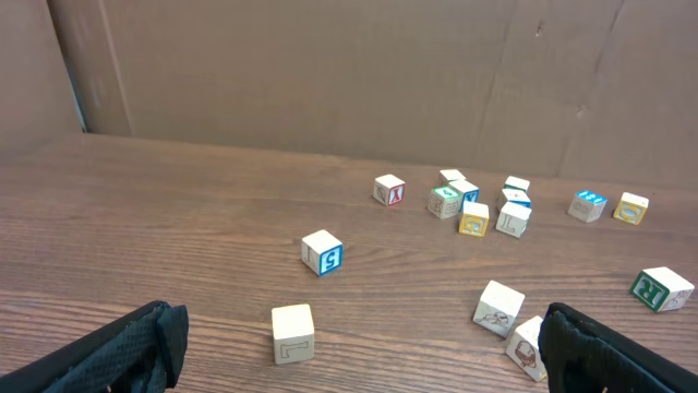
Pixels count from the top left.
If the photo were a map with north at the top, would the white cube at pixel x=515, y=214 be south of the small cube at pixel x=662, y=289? no
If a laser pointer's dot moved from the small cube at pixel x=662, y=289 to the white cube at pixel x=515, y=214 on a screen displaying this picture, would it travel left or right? left
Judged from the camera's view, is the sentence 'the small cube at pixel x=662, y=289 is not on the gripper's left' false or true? true
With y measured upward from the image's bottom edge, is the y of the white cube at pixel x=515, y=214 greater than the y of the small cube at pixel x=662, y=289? yes
